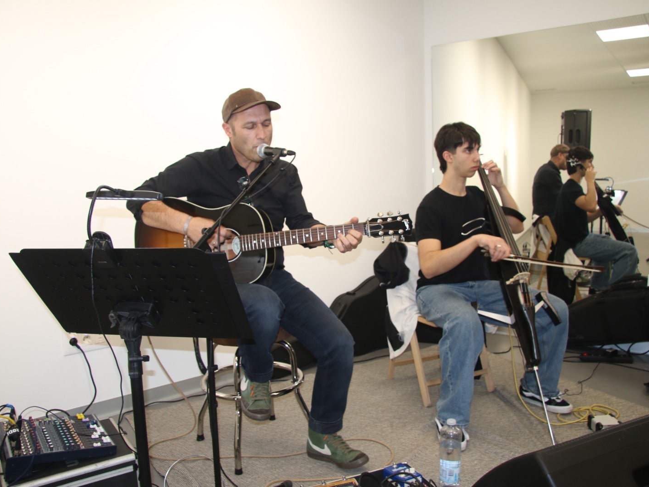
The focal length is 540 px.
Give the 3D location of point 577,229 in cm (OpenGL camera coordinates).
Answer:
(165, 9, -351)

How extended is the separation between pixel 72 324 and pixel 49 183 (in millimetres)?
1114

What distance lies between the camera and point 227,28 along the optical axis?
2.91 meters

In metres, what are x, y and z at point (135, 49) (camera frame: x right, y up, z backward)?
(-0.89, 0.92, -2.58)

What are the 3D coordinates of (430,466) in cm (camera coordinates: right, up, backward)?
(40, -85, -205)

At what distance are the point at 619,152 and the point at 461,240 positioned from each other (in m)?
1.60

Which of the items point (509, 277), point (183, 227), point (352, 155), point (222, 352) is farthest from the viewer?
point (352, 155)

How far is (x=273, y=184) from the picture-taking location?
2274mm

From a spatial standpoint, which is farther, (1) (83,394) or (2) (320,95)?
(2) (320,95)

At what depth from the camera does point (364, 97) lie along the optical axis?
3753 millimetres

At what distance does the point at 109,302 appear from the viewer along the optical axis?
1.40 metres

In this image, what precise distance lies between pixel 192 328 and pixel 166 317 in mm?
72

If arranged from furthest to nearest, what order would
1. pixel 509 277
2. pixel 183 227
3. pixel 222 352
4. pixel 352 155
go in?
pixel 352 155, pixel 222 352, pixel 509 277, pixel 183 227

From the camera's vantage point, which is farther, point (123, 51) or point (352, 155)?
point (352, 155)

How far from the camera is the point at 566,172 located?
362 cm

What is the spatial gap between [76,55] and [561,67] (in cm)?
300

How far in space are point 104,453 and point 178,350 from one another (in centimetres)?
122

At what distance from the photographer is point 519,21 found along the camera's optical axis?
149 inches

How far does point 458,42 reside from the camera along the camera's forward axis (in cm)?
408

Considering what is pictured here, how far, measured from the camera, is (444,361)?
2294 mm

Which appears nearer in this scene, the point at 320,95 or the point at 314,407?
the point at 314,407

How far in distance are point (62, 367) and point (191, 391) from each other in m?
0.70

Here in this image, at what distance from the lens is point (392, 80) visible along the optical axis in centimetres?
397
